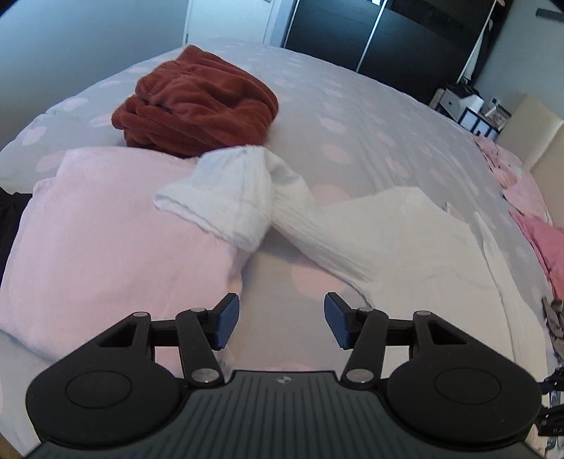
pixel (x=367, y=278) / the folded pink garment at pixel (x=106, y=240) distance (inches): 12
pixel (x=159, y=276) / the folded rust-red garment at pixel (x=201, y=106) distance (inches): 9
pixel (x=337, y=19) / pixel (x=238, y=18) distance (inches): 34
